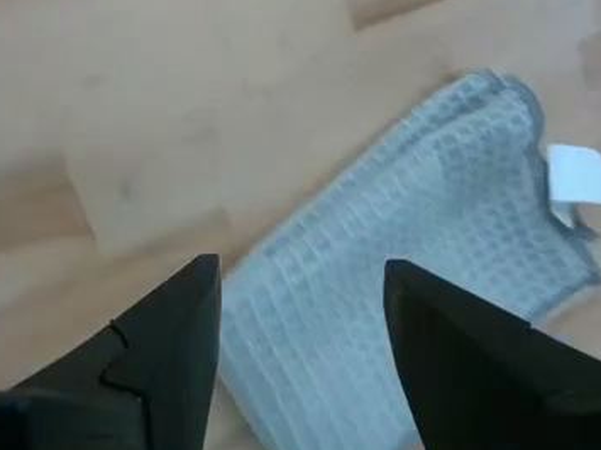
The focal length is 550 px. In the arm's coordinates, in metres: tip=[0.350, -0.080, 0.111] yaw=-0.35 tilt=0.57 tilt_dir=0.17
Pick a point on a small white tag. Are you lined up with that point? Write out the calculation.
Small white tag: at (581, 180)
Going straight down, the gripper lands at: (145, 219)
Offset right in the picture ≈ 0.190 m
Offset up in the picture ≈ 0.010 m
Picture right, in the arm's axes = (cos(yaw), sin(yaw)) = (cos(-0.35), sin(-0.35)) = (0.939, -0.343)
Picture up, in the arm's axes = (-sin(yaw), cos(yaw)) = (0.343, 0.939)
Move = offset right · picture right + offset up · picture up = 0.190 · (0.939, -0.343) + 0.010 · (0.343, 0.939) = (0.182, -0.056) m
Goal = tip + move = (0.350, -0.080) + (0.182, -0.056) = (0.532, -0.136) m
Length of the move = √(0.182² + (-0.056)²) = 0.190 m
Lined up (within 0.02 m)? 0.190 ≥ 0.02, so no
